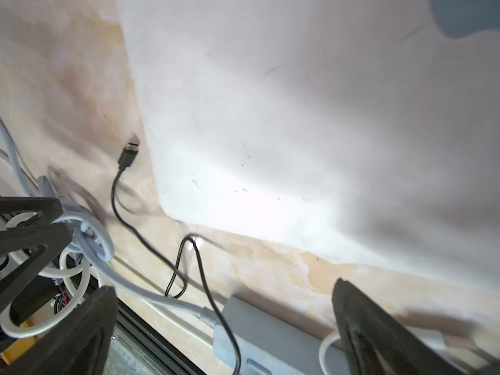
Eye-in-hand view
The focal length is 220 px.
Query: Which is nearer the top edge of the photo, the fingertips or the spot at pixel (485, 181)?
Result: The spot at pixel (485, 181).
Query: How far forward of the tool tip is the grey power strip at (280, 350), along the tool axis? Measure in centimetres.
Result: 2 centimetres.
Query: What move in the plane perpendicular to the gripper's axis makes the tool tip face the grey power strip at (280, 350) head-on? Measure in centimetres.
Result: Right by 4 centimetres, then down by 8 centimetres.
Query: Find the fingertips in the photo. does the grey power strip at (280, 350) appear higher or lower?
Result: Lower.
